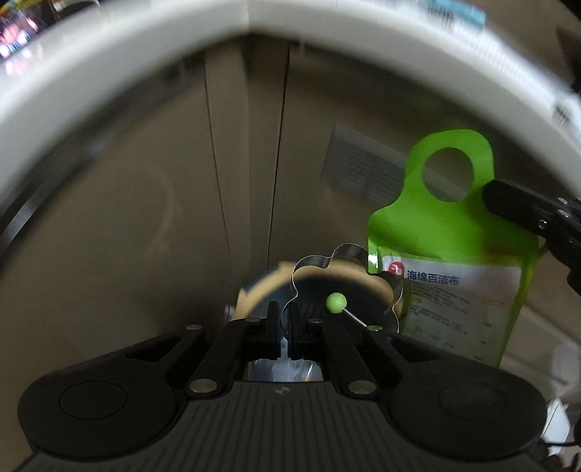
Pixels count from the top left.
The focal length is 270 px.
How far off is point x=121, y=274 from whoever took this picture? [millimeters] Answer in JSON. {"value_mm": 222}
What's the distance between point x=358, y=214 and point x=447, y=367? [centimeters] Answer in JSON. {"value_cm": 30.4}
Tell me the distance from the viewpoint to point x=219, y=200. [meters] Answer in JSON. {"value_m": 0.346}
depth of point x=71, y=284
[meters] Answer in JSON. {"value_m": 0.161}
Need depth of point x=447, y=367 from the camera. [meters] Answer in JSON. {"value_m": 0.063}
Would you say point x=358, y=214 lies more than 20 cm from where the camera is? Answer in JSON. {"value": true}
